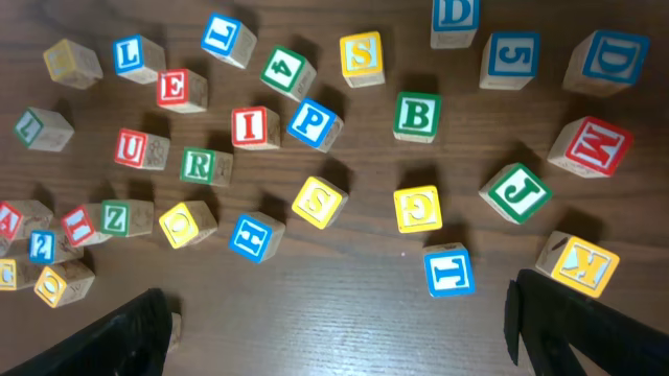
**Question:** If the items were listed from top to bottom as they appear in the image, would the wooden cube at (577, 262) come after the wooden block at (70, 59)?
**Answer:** yes

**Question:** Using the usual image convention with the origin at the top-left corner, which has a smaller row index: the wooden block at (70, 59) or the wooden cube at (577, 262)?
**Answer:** the wooden block

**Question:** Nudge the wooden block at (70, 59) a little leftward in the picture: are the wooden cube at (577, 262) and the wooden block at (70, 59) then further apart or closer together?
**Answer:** further apart

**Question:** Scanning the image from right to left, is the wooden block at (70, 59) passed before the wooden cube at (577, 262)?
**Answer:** no

